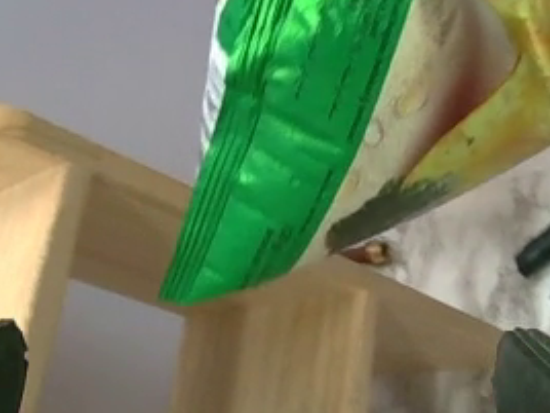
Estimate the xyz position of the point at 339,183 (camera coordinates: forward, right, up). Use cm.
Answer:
(24.6, 2.0, 0.7)

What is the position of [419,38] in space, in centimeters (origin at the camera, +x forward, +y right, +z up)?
(22.6, 4.1, 4.7)

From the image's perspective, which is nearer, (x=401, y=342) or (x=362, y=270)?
(x=362, y=270)

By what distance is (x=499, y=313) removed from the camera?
26.99 inches

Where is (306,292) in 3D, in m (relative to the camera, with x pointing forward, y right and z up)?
(0.537, 0.022, -0.058)

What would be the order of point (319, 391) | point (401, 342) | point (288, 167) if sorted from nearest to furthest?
point (288, 167) → point (319, 391) → point (401, 342)

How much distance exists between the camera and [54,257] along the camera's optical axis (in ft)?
1.225

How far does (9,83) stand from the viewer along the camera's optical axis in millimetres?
689

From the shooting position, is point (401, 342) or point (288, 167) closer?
point (288, 167)

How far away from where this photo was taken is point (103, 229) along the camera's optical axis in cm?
46.5

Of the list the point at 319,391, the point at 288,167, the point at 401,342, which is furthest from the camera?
the point at 401,342

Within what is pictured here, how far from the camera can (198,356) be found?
2.037 feet

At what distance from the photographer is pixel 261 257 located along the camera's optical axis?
26.7 centimetres

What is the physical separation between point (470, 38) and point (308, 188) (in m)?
0.065

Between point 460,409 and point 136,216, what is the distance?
0.374 metres

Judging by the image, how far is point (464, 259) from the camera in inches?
28.91

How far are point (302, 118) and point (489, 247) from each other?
52.5 centimetres

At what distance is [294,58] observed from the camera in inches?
8.81

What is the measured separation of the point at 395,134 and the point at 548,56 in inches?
2.07

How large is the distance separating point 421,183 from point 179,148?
1.821ft

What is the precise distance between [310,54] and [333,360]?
12.55 inches

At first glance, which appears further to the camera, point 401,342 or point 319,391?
point 401,342

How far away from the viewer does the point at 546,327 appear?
64.6 centimetres
